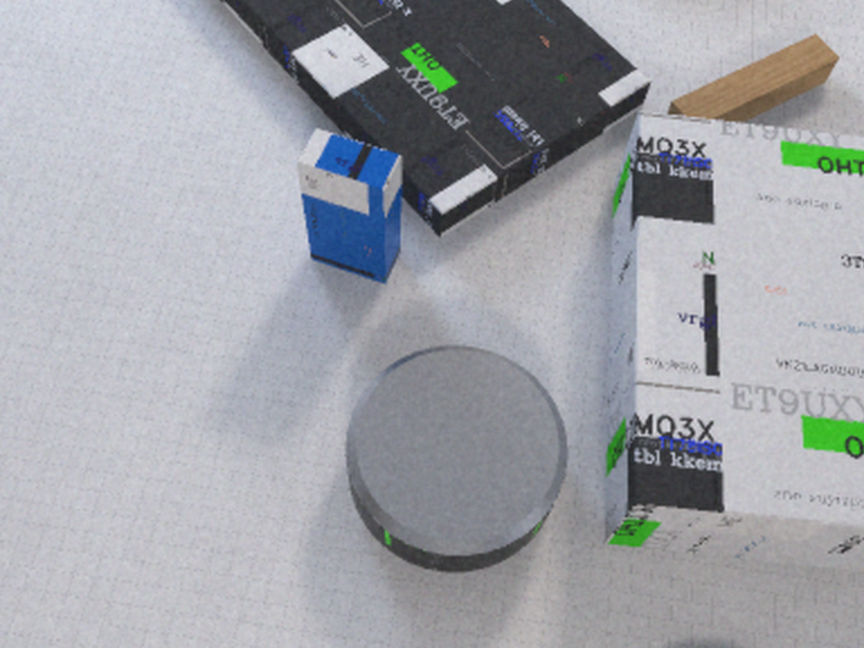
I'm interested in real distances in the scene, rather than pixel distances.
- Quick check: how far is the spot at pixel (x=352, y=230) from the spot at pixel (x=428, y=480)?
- 0.113 m.
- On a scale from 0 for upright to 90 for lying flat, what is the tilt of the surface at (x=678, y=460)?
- 90 deg.
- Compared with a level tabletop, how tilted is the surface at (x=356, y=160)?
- 0 deg.
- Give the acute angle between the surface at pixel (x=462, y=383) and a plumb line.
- 90 deg.
